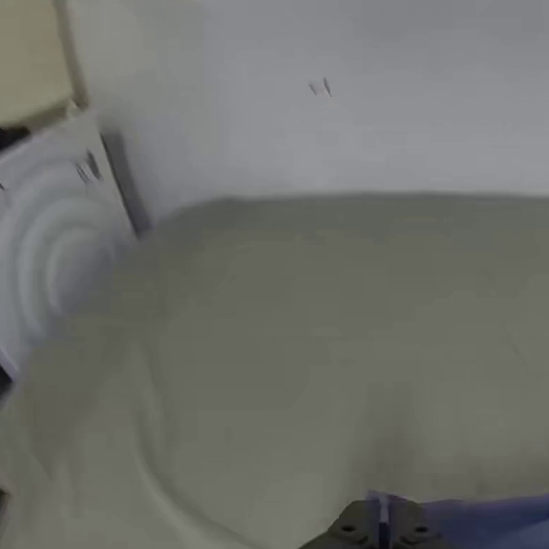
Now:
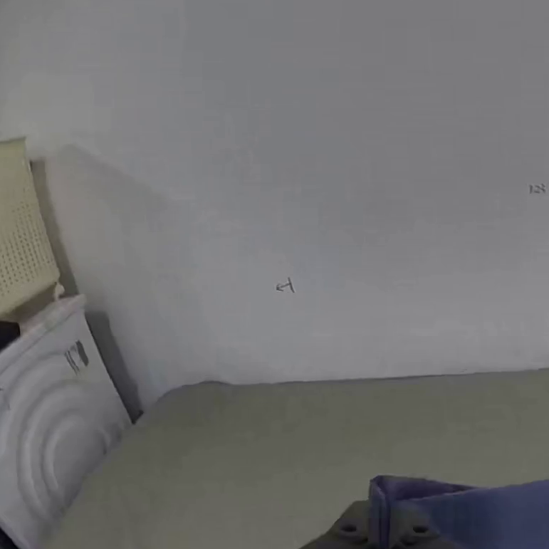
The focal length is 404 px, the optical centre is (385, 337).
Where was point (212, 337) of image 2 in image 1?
[235, 145]
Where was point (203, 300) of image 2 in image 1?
[229, 104]
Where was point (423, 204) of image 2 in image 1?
[474, 10]
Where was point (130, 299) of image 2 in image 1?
[148, 112]
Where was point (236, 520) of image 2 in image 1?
[256, 297]
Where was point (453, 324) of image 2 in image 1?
[497, 138]
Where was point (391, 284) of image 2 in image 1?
[435, 88]
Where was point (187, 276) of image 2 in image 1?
[214, 80]
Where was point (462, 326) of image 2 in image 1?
[506, 141]
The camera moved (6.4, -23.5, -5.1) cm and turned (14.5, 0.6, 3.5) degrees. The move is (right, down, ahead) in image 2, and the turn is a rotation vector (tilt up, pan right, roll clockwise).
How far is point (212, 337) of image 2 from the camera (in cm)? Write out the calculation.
Same point in image 1: (235, 145)
Lens distortion: too large to triangulate
Depth by eye ≈ 110.8 cm
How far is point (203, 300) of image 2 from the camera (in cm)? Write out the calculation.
Same point in image 1: (229, 104)
Lens distortion: too large to triangulate
Depth by eye ≈ 105.8 cm
